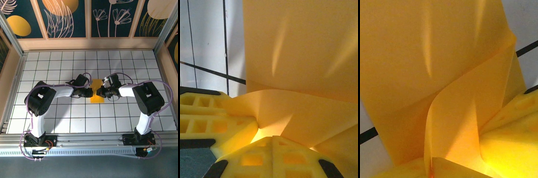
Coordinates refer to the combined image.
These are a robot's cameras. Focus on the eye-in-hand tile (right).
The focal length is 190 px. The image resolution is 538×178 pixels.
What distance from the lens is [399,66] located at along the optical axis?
3.32 inches

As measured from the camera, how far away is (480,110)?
107 mm

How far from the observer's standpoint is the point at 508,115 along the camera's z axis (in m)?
0.100

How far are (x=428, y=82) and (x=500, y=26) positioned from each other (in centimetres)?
6.1

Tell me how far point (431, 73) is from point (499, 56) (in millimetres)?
48

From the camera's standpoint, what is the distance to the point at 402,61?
0.086 metres

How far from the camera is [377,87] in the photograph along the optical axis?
7.9 centimetres

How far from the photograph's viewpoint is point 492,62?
115 millimetres

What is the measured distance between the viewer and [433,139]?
0.092 metres

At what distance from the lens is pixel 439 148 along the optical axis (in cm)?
9.3

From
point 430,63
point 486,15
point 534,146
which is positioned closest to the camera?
point 534,146

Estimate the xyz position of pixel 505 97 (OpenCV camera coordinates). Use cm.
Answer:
(3.4, 0.5, 12.1)

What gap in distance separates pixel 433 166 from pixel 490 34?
0.263ft

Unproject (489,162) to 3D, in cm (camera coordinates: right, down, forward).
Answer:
(2.0, 3.7, 9.6)

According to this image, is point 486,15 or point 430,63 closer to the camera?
point 430,63

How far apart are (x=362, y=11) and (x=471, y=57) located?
5.9 cm

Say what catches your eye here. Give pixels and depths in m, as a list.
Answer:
- paper [418,52]: 0.090 m
